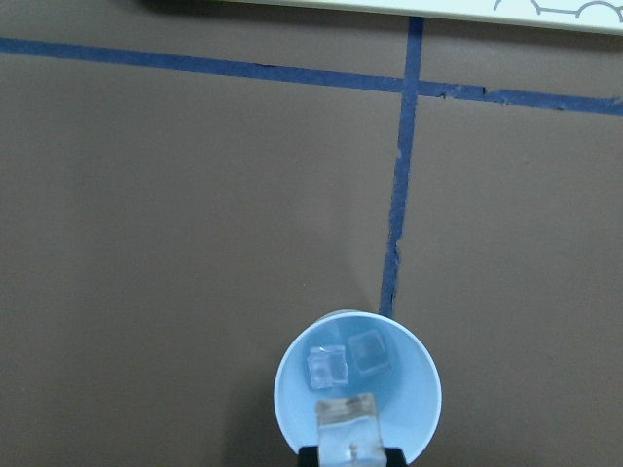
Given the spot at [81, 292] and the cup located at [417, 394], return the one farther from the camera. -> The spot at [81, 292].
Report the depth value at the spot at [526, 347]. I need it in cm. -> About 28.9 cm.
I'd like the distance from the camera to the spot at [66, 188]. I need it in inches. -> About 11.6 in.
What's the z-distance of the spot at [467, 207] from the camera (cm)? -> About 29.2 cm.
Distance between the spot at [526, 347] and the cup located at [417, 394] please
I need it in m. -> About 0.097 m.
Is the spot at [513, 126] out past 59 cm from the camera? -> No.
